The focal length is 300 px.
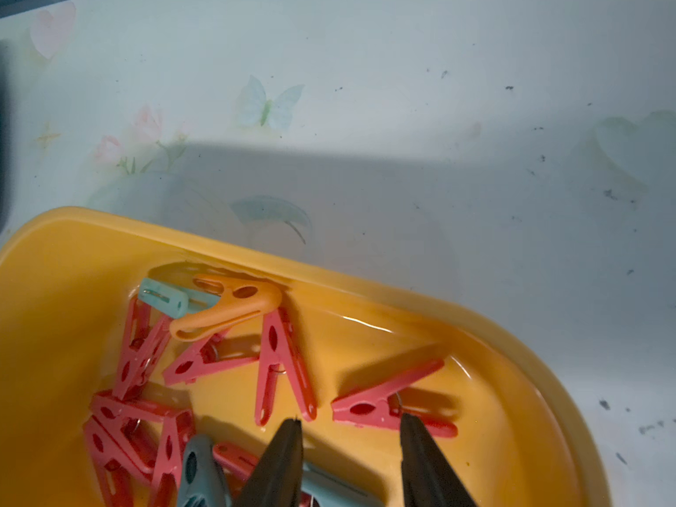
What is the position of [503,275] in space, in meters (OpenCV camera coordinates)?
(0.082, 0.010, 0.145)

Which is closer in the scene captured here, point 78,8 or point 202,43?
point 202,43

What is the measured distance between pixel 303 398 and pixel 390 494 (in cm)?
5.8

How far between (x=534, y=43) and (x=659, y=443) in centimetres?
18.6

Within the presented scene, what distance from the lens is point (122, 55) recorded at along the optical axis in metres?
0.244

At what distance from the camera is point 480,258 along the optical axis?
0.149m

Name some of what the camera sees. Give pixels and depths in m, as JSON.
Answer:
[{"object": "red clothespin", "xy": [374, 408], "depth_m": 0.135}]

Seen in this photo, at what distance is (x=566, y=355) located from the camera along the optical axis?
132mm

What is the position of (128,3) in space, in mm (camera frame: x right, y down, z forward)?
(-172, -192, 252)

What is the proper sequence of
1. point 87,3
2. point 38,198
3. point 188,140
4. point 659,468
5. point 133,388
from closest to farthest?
point 659,468 < point 133,388 < point 188,140 < point 38,198 < point 87,3

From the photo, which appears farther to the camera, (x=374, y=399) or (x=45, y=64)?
(x=45, y=64)

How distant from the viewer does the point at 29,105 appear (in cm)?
26.4

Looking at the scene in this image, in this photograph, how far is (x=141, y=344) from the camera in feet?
0.580

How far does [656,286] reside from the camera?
0.128m

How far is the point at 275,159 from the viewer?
0.190 m

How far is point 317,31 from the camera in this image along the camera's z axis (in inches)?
7.78

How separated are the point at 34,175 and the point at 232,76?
18.7 centimetres

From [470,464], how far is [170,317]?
0.167 meters
